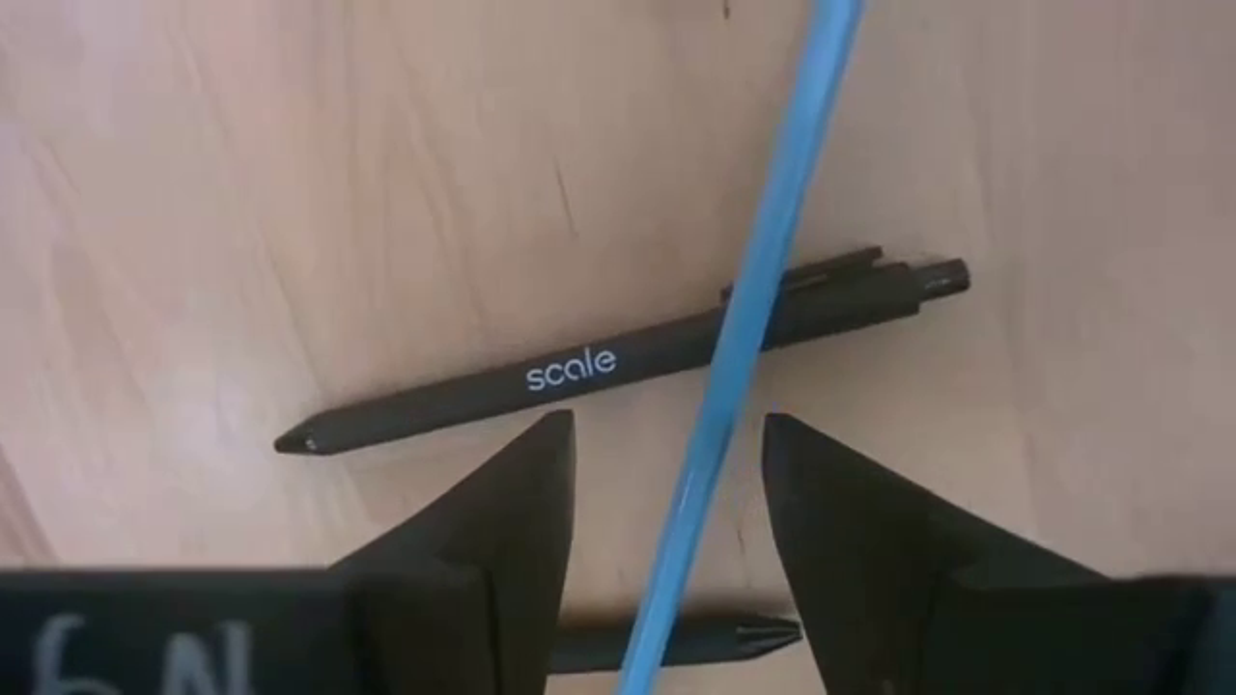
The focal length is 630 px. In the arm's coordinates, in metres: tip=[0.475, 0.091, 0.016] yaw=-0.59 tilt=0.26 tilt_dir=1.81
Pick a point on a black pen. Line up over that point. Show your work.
Black pen: pixel (578, 367)
Going straight down, the gripper lands at: (685, 413)
Gap right in the image: about -0.020 m
Gap up in the image: about 0.010 m
Image right, in the arm's axes = (cos(yaw), sin(yaw)) = (cos(-0.59), sin(-0.59)) = (0.831, -0.556)
Image up, in the arm's axes = (-sin(yaw), cos(yaw)) = (0.556, 0.831)
Move = gap right * image right + gap up * image up = -0.020 * (0.831, -0.556) + 0.010 * (0.556, 0.831) = (-0.011, 0.019) m
Goal = tip + move = (0.475, 0.091) + (-0.011, 0.019) = (0.464, 0.110) m
Length of the move = sqrt((-0.011)^2 + 0.019^2) = 0.022 m
Lined up already (within 0.02 m)? 0.022 >= 0.02, so no
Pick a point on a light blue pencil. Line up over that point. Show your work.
Light blue pencil: pixel (767, 230)
Going straight down, the gripper lands at: (685, 413)
Gap right in the image: about 0.015 m
Gap up in the image: about 0.037 m
Image right, in the arm's axes = (cos(yaw), sin(yaw)) = (cos(-0.59), sin(-0.59)) = (0.831, -0.556)
Image up, in the arm's axes = (-sin(yaw), cos(yaw)) = (0.556, 0.831)
Move = gap right * image right + gap up * image up = 0.015 * (0.831, -0.556) + 0.037 * (0.556, 0.831) = (0.033, 0.022) m
Goal = tip + move = (0.475, 0.091) + (0.033, 0.022) = (0.508, 0.113) m
Length of the move = sqrt(0.033^2 + 0.022^2) = 0.040 m
Lined up already (within 0.02 m)? 0.040 >= 0.02, so no
